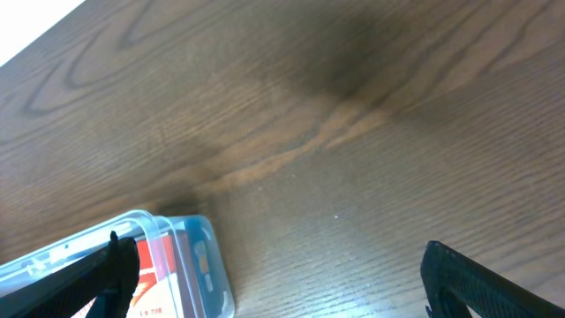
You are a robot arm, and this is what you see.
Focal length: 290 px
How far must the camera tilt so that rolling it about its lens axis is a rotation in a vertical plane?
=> roughly 71 deg
